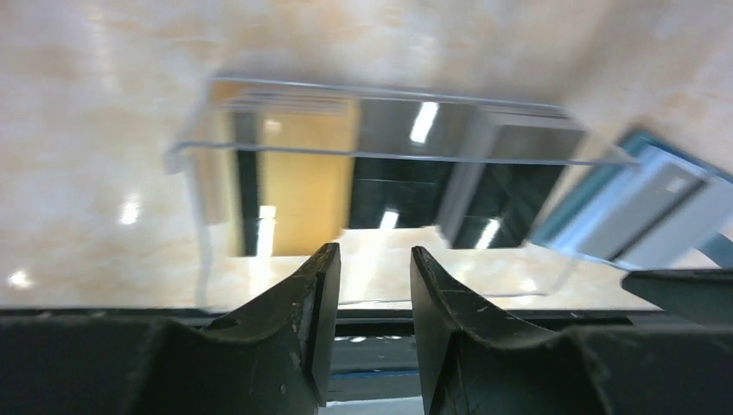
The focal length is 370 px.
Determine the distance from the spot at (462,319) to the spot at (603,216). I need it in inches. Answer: 9.5 in.
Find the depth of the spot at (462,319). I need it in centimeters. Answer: 7.7 cm.
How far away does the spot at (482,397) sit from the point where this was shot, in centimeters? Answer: 5.6 cm.
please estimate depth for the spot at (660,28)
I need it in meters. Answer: 0.192 m.
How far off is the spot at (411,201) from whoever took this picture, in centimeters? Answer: 23.2 cm.
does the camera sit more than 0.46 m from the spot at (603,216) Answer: Nope.
